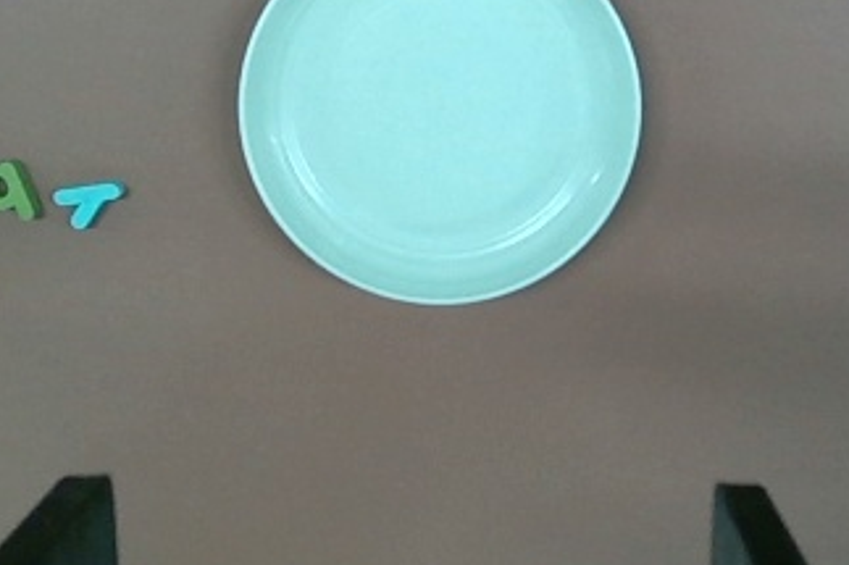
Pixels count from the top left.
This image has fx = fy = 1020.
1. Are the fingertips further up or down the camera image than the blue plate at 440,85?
Down.
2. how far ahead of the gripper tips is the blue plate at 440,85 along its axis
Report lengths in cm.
Roughly 36 centimeters.
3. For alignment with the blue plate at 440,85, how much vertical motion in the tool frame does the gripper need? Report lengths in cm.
Up 4 centimeters.
